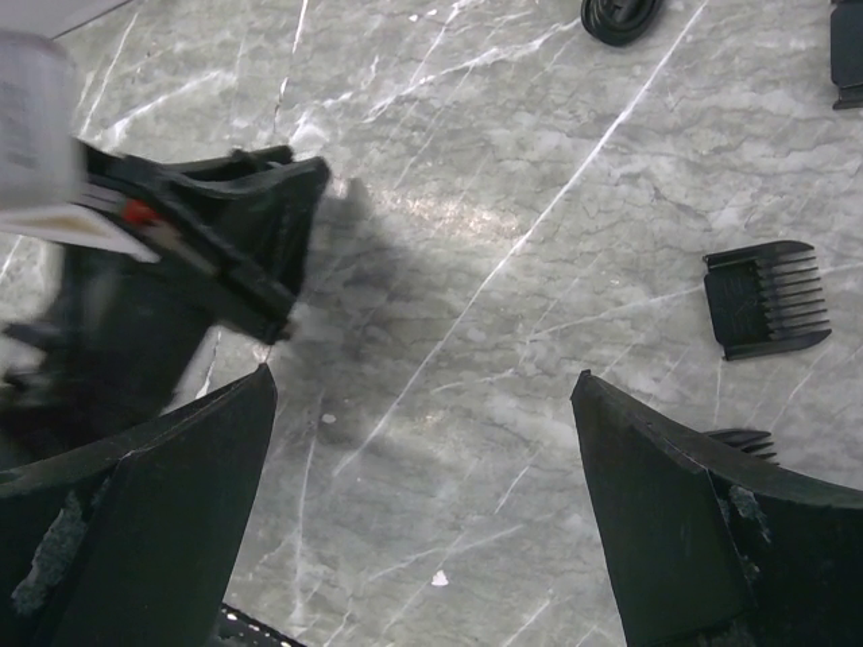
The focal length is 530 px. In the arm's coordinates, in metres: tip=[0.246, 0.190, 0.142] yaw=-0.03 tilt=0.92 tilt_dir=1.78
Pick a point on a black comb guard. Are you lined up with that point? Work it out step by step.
Black comb guard: at (765, 302)
Spot straight below the gripper: (509, 359)
Error right in the picture ≈ 0.116 m
Error up in the picture ≈ 0.027 m
Picture right, in the arm's axes = (cos(yaw), sin(yaw)) = (cos(-0.03), sin(-0.03)) = (1.000, -0.030)
Picture up, in the arm's axes = (-sin(yaw), cos(yaw)) = (0.030, 1.000)
Move = error right * picture right + error up * picture up = 0.116 * (1.000, -0.030) + 0.027 * (0.030, 1.000) = (0.117, 0.024) m
Target = tip + move = (0.246, 0.190) + (0.117, 0.024) = (0.363, 0.214) m
Distance to move = sqrt(0.117^2 + 0.024^2) = 0.119 m
Lined up (within 0.02 m)? 0.119 >= 0.02, so no
